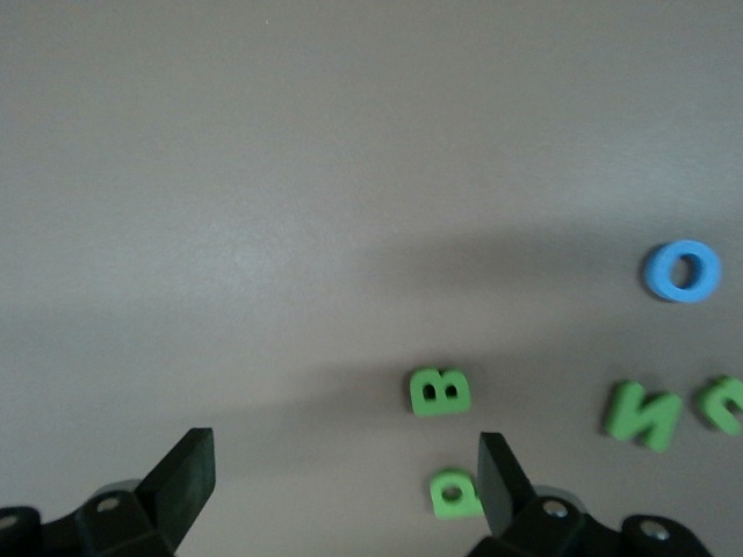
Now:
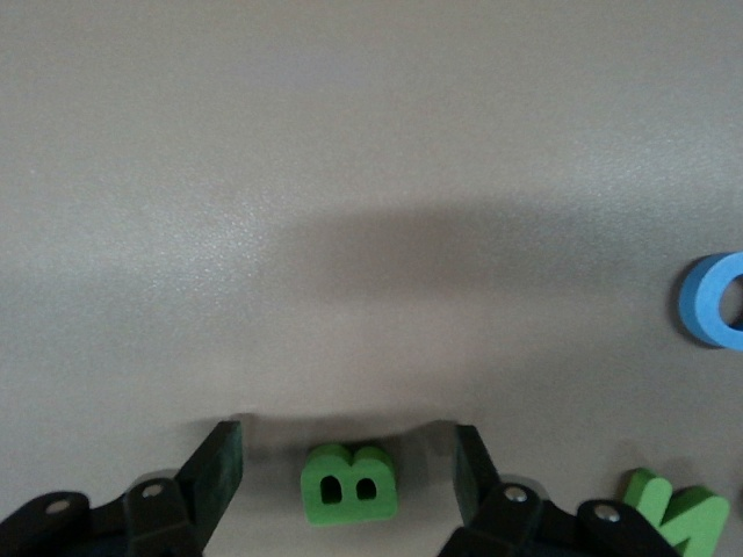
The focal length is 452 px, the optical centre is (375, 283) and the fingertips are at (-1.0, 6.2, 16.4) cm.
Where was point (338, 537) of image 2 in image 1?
[432, 426]
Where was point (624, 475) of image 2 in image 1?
[613, 382]
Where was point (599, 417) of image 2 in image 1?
[596, 347]
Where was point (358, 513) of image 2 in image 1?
[446, 408]
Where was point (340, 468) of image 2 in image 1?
[435, 378]
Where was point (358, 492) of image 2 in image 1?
[446, 394]
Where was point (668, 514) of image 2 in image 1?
[642, 407]
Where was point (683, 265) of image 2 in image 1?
[646, 249]
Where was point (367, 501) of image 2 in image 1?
[452, 400]
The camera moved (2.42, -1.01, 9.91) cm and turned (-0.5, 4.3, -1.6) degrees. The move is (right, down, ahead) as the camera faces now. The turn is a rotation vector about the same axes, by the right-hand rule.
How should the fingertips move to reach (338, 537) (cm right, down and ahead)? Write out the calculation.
In image 1: (432, 426)
Lens distortion: small
With the camera's turn undone = (432, 426) rotated by (0.5, -4.3, 1.6) degrees = (394, 422)
Parallax in y = 422 - 537 = -115 px
Pixels from centre = 422 - 283 = 139 px
Depth = (focal length · move down - pixels from centre · move ahead) / parallax = (452 · (-1.01) - 139 · 9.91) / (-115) = (-456.52 - 1377.49) / (-115) = -1834.01 / (-115) = 15.9 cm
Right of the camera = (x - centre x) · depth / focal length = (338 - 375) · 15.9 / 452 = -1.3 cm
Down from the camera = (y - centre y) · depth / focal length = (537 - 283) · 15.9 / 452 = 8.9 cm
Offset = (right, down, depth) - fingertips = (-1.3, 8.9, 15.9) - (-1.0, 6.2, 16.4) = (-0.3, 2.7, -0.5) cm
Between the fingers? no
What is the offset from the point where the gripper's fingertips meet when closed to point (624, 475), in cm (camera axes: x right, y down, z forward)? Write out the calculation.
In image 1: (613, 382)
Lens distortion: small
With the camera's turn undone = (613, 382) rotated by (0.5, -4.3, 1.6) degrees = (568, 380)
Parallax in y = 380 - 475 = -95 px
Pixels from centre = 380 - 283 = 97 px
Depth = (focal length · move down - pixels from centre · move ahead) / parallax = (452 · (-1.01) - 97 · 9.91) / (-95) = (-456.52 - 961.27) / (-95) = -1417.79 / (-95) = 14.9 cm
Right of the camera = (x - centre x) · depth / focal length = (624 - 375) · 14.9 / 452 = 8.2 cm
Down from the camera = (y - centre y) · depth / focal length = (475 - 283) · 14.9 / 452 = 6.3 cm
Offset = (right, down, depth) - fingertips = (8.2, 6.3, 14.9) - (-1.0, 6.2, 16.4) = (9.2, 0.1, -1.5) cm
Between the fingers? no
